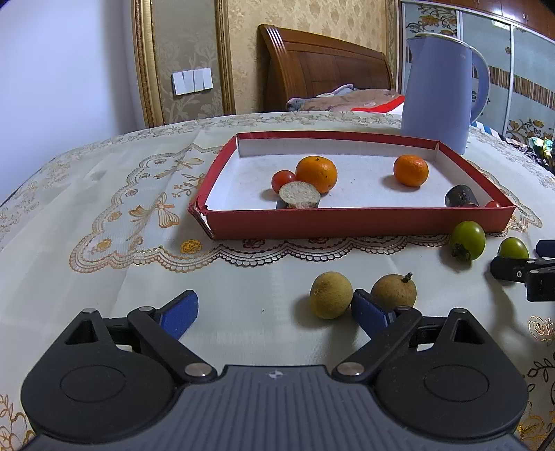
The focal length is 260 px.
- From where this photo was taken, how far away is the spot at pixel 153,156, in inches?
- 15.9 in.
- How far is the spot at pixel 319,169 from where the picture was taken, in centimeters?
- 25.1 cm.
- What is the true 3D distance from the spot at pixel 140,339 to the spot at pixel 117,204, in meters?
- 0.258 m.
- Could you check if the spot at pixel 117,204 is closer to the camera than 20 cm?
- No.
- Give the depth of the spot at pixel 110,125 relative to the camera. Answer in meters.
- 0.752 m.
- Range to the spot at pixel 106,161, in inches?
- 16.2 in.
